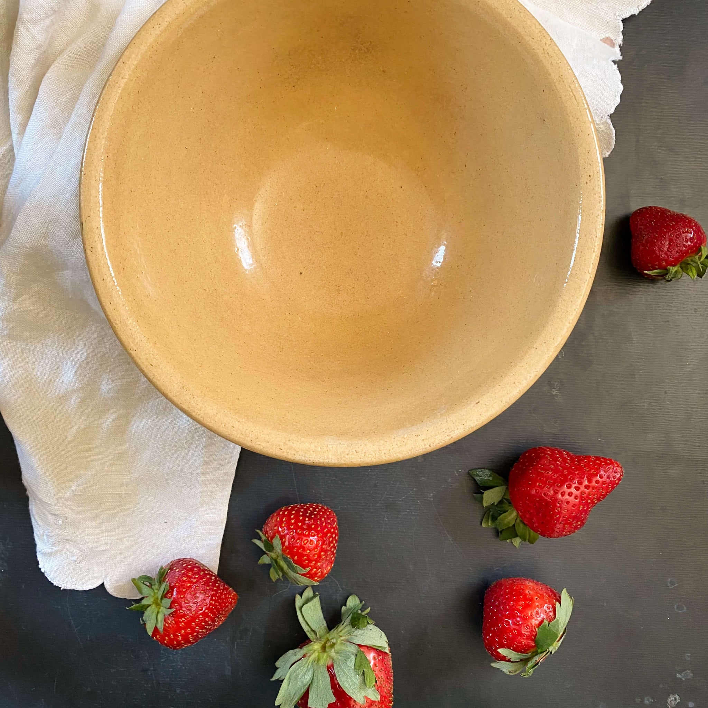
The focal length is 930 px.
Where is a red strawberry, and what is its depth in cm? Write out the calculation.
Location: (546, 493)
Endpoints: (486, 511), (622, 471)
Size in pixels = sqrt((622 - 486)^2 + (511 - 471)^2) = 142 px
True size ≈ 5.3 cm
Depth = focal length * true size / size in pixels = 930 * 5.3 / 142 = 34.7 cm
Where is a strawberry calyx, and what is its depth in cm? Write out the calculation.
Location: (542, 642)
Endpoints: (509, 674), (573, 600)
Size in pixels = sqrt((573 - 509)^2 + (674 - 600)^2) = 98 px
True size ≈ 3.6 cm
Depth = focal length * true size / size in pixels = 930 * 3.6 / 98 = 34.2 cm
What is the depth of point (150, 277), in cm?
31.3
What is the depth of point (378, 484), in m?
0.367
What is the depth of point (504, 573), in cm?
36.8
